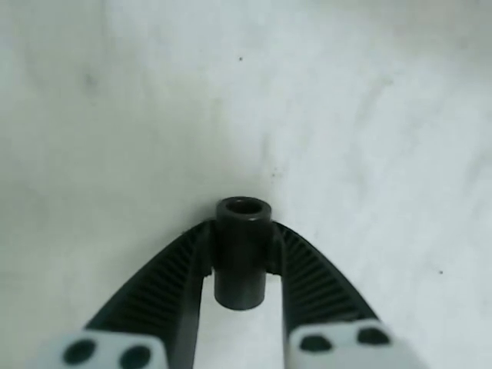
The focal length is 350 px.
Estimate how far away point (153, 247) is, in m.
0.131
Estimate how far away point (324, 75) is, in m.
0.122
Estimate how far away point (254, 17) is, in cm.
11.8
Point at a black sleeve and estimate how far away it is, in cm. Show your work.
Pixel: (242, 254)
Opposite edges: (231, 309), (250, 198)
Size in the image = sqrt((250 - 231)^2 + (309 - 198)^2) = 113 px
Physical size: about 4.0 cm
Distance = focal length * physical size / size in the image = 350 * 4.0 / 113 = 12.4 cm
